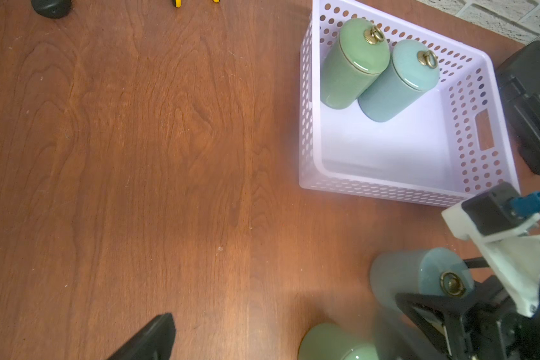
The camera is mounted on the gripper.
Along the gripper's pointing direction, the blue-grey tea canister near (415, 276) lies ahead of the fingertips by 11.1 cm.
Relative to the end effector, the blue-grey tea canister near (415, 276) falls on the right.
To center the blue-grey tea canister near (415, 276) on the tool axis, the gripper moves 15.3 cm right and 9.2 cm down.
